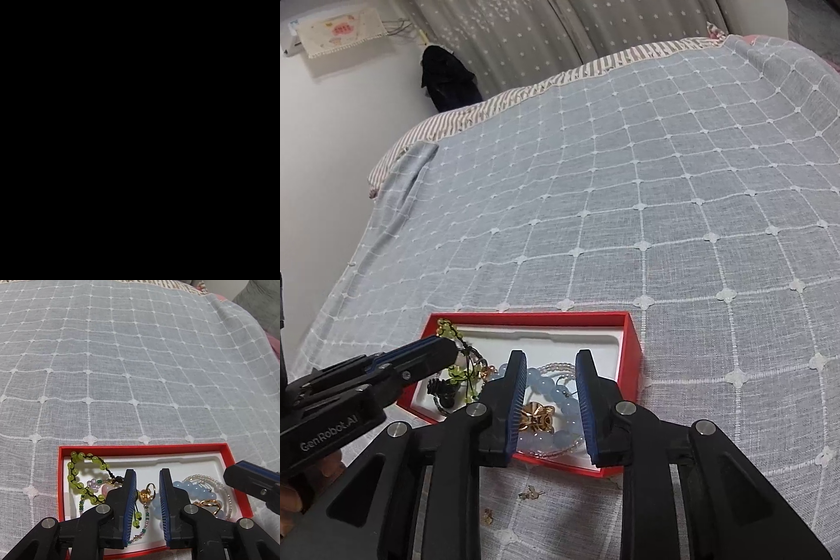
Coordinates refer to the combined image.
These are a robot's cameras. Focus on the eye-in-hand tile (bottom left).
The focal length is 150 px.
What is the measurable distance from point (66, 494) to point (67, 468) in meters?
0.023

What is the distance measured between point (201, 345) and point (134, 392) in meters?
0.370

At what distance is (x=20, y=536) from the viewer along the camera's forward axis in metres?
0.116

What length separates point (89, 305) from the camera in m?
0.491

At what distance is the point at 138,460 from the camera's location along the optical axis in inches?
6.51

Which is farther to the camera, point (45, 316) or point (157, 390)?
point (45, 316)

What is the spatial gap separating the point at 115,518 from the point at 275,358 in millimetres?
668

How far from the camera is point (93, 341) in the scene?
0.393 metres

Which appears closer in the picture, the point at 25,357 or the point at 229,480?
the point at 229,480

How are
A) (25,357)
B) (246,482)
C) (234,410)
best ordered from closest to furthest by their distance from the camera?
(246,482), (25,357), (234,410)

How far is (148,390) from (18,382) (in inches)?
9.22

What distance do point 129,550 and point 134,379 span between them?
0.278 metres

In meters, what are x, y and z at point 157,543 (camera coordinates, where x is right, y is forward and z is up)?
(0.013, 0.122, -0.104)

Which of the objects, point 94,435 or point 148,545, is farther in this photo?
point 94,435

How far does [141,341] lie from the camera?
45.4 cm

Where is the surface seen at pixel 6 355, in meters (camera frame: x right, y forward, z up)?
(-0.292, 0.288, 0.142)

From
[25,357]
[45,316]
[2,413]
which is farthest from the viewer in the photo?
[45,316]

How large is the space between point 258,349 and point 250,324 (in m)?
0.122

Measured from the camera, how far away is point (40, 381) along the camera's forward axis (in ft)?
0.857

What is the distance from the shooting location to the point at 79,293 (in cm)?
49.9

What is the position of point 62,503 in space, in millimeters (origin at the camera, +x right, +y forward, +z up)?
(-62, 119, -65)

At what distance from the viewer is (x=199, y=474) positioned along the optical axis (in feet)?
0.589

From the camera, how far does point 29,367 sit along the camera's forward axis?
0.278m
